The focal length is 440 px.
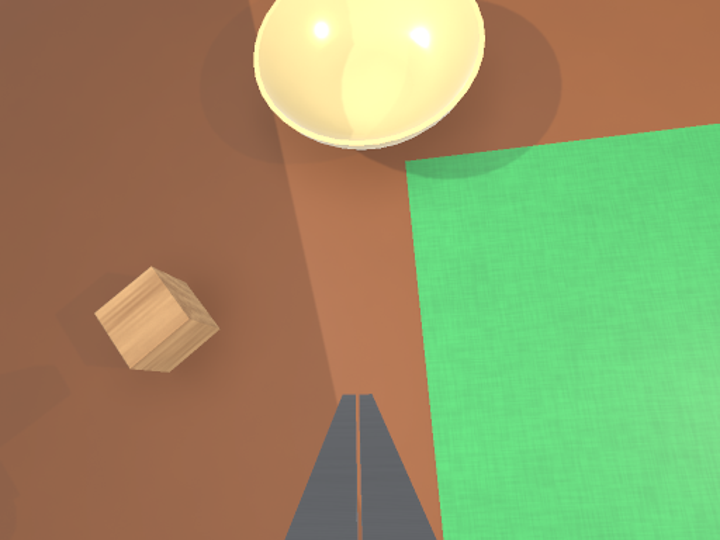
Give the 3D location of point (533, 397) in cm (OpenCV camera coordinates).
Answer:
(9.2, 6.7, 23.4)

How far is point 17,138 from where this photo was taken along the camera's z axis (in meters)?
0.327

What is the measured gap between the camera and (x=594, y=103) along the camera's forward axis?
275mm

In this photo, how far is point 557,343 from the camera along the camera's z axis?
9.43 inches

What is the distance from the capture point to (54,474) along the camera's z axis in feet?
0.840

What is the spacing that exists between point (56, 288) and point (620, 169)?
36.0 cm

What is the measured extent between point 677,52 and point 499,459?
0.270m

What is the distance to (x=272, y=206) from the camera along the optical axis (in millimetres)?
285

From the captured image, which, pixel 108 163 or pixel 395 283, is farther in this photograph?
pixel 108 163

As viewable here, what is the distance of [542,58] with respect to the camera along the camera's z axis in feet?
0.946

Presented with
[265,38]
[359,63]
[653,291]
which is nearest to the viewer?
[653,291]

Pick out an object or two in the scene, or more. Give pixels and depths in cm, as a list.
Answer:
- block (156, 322): 23.1 cm
- bowl (367, 66): 29.8 cm

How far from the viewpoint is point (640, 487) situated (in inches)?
8.53

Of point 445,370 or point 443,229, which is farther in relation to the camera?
point 443,229

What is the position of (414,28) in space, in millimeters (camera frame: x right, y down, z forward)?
(36, -160, 293)

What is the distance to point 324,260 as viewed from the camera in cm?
27.0

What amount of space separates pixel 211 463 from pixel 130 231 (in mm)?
158

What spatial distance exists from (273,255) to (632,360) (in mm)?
209
